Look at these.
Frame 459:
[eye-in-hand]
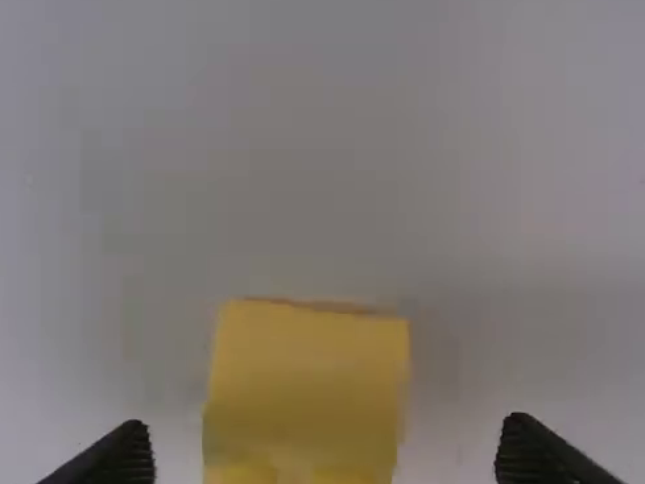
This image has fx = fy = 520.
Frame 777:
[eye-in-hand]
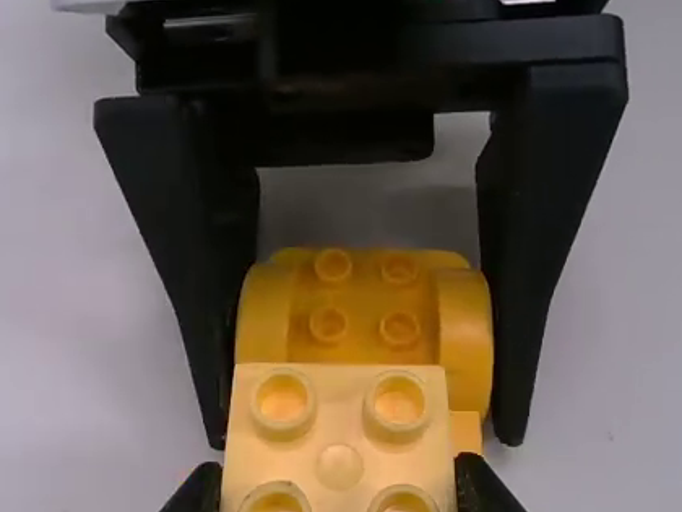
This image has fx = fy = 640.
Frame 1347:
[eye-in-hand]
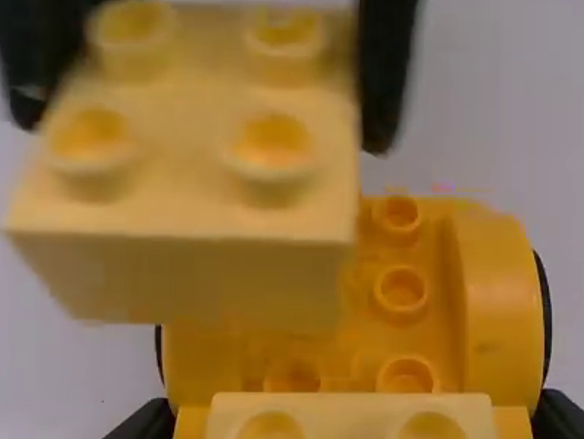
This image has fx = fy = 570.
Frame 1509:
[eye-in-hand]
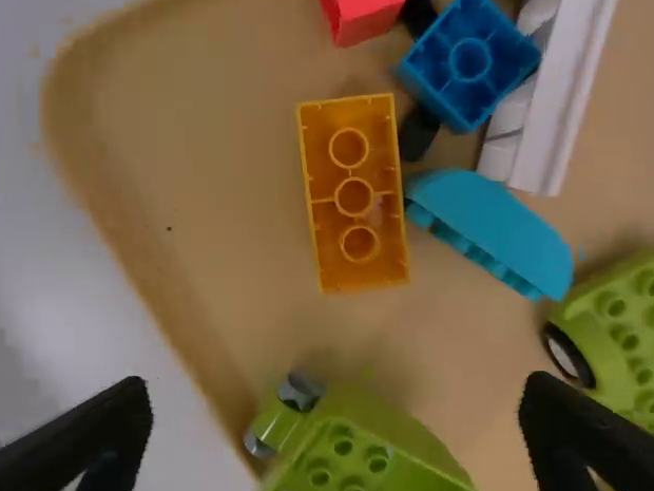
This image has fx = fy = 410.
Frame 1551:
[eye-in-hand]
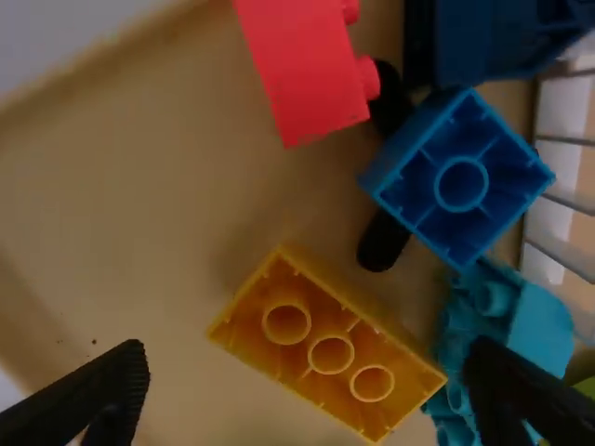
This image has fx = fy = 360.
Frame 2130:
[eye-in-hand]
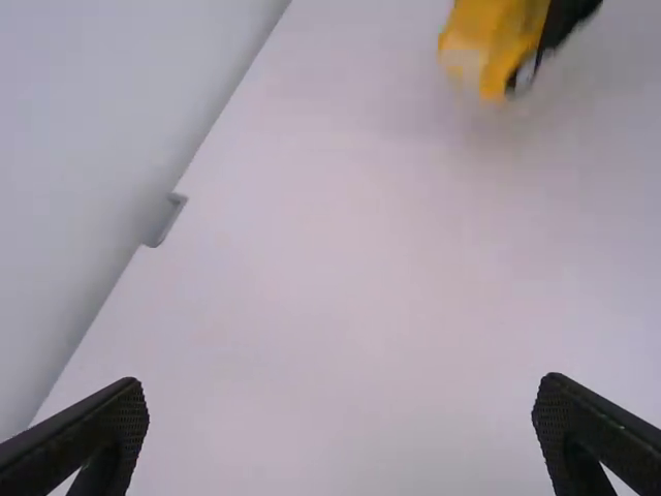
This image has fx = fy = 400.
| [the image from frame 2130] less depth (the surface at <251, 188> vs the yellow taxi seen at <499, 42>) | the yellow taxi seen at <499, 42> |
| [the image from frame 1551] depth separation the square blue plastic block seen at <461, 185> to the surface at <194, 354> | 36 mm |
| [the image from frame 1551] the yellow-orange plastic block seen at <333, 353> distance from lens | 112 mm |
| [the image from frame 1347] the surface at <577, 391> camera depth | 103 mm |
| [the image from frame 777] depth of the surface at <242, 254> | 163 mm |
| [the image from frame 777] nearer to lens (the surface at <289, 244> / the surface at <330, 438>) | the surface at <330, 438> |
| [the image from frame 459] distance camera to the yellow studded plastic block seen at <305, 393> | 81 mm |
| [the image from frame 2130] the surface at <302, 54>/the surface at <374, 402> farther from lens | the surface at <302, 54> |
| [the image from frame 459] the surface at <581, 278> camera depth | 92 mm |
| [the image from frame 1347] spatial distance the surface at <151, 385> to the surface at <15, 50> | 73 mm |
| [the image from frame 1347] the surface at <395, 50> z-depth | 61 mm |
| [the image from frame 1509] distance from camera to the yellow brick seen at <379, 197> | 148 mm |
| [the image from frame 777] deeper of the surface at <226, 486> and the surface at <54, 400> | the surface at <54, 400> |
